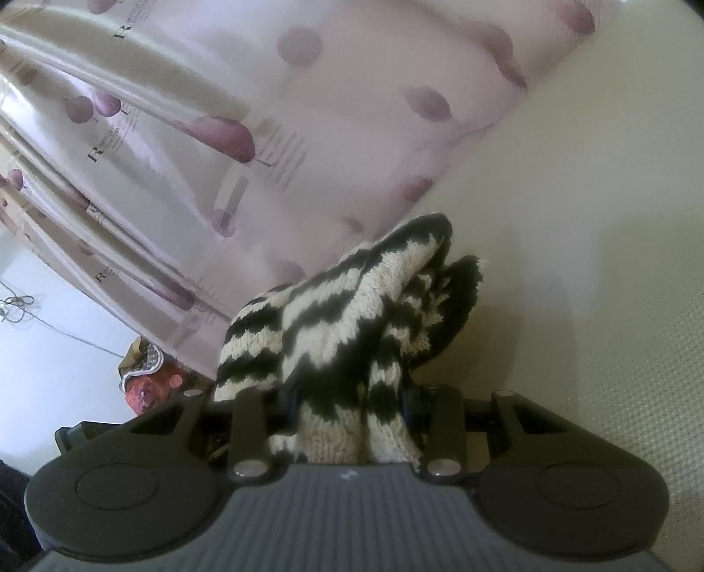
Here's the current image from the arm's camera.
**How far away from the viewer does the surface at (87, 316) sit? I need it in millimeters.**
It's about 1315 mm away.

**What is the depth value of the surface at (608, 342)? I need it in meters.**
Its depth is about 0.127 m.

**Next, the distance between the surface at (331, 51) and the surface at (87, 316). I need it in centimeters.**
Best guess: 167.6 cm.

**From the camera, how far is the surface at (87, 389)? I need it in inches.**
Close to 50.0 in.

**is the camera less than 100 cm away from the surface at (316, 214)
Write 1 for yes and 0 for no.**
1

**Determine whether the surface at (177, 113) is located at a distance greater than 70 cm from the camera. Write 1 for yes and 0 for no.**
0

